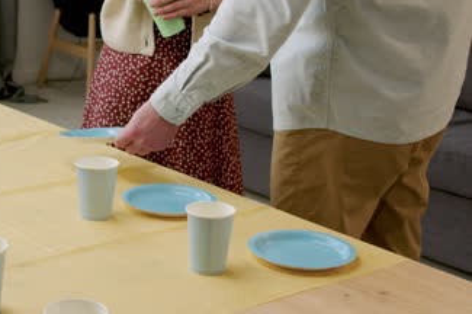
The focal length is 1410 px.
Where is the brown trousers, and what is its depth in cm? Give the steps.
Position in the image: (355, 185)
Opposite edges: (272, 160), (426, 207)
Apparent size = √((426 - 272)² + (207 - 160)²) = 161 px
Real size ≈ 33.1 cm
Distance = focal length × real size / apparent size = 1410 × 33.1 / 161 = 289.9 cm
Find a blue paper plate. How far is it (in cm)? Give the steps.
Position in the image: (302, 249)
Opposite edges: (249, 244), (355, 255)
Apparent size = √((355 - 249)² + (255 - 244)²) = 107 px
Real size ≈ 18.6 cm
Distance = focal length × real size / apparent size = 1410 × 18.6 / 107 = 245.1 cm
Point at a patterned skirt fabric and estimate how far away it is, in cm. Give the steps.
Position in the image: (193, 137)
Opposite edges: (100, 57), (241, 173)
Apparent size = √((241 - 100)² + (173 - 57)²) = 183 px
Real size ≈ 44.8 cm
Distance = focal length × real size / apparent size = 1410 × 44.8 / 183 = 345.2 cm
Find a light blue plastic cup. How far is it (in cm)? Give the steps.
Position in the image: (209, 236)
Opposite edges: (208, 274), (211, 201)
Apparent size = √((211 - 208)² + (274 - 201)²) = 73 px
Real size ≈ 12.1 cm
Distance = focal length × real size / apparent size = 1410 × 12.1 / 73 = 233.7 cm
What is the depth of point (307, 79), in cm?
285.0
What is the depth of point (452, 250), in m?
4.310
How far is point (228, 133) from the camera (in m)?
3.480
